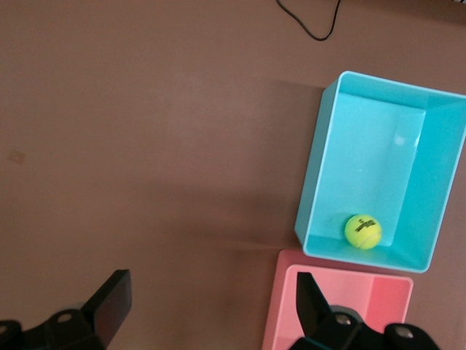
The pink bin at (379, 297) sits 59.2 cm from the camera.
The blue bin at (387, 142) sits 58.2 cm from the camera.
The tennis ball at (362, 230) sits 54.8 cm from the camera.
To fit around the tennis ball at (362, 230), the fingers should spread 6.7 cm.
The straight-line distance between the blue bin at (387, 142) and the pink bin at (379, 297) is 32.6 cm.
